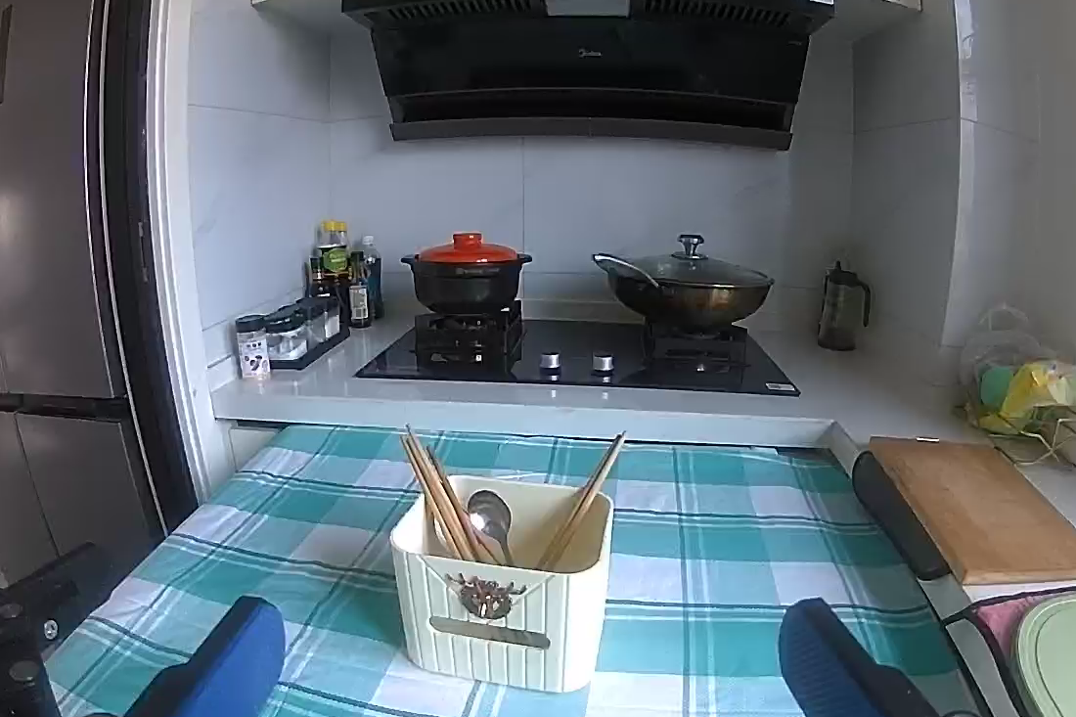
the red-lidded pot width across: 8.0 inches.
farther one between the red-lidded pot and the wooden board at x=988, y=520: The red-lidded pot.
Euclidean distance the wooden board at x=988, y=520 to the red-lidded pot at x=467, y=277: 36.1 inches.
